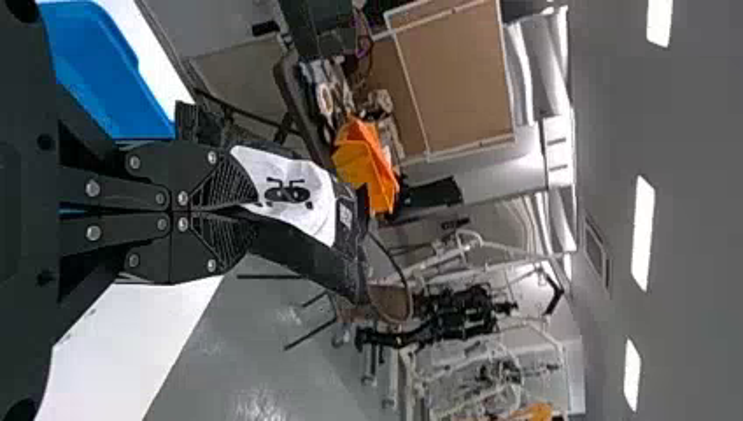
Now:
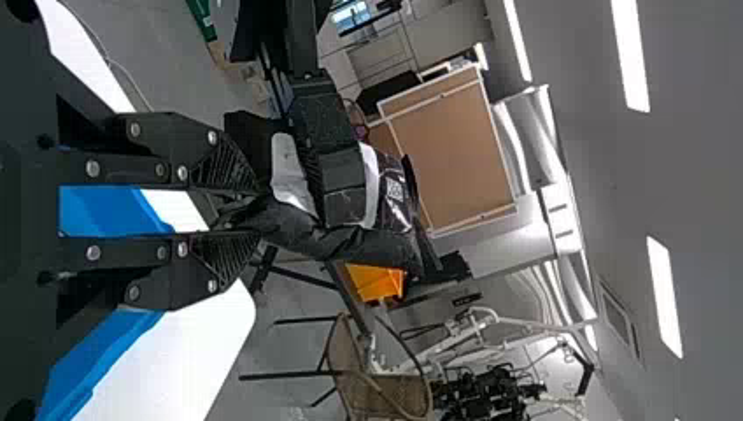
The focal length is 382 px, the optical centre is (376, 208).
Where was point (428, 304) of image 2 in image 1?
[417, 225]
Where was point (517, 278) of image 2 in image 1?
[507, 206]
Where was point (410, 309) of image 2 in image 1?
[400, 229]
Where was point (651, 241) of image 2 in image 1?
[641, 181]
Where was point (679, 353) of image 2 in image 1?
[644, 287]
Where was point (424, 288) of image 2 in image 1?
[415, 210]
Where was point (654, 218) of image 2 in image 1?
[649, 159]
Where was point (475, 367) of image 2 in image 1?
[455, 284]
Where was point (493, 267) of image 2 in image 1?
[485, 194]
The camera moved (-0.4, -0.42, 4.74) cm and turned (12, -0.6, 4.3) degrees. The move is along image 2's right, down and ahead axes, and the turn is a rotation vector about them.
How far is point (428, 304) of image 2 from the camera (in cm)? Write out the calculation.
Match in image 1: (417, 225)
Lens distortion: small
Without the rotation = (417, 225) rotated by (-12, 0.6, -4.3) degrees = (427, 304)
Shift in x = 427 - 428 = -1 px, too small to triangulate
Depth ~ 511.4 cm
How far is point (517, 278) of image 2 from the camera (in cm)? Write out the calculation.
Match in image 1: (507, 206)
Lens distortion: small
Without the rotation = (507, 206) rotated by (-12, 0.6, -4.3) degrees = (516, 277)
Shift in x = 516 - 517 = -1 px, too small to triangulate
Depth ~ 512.4 cm
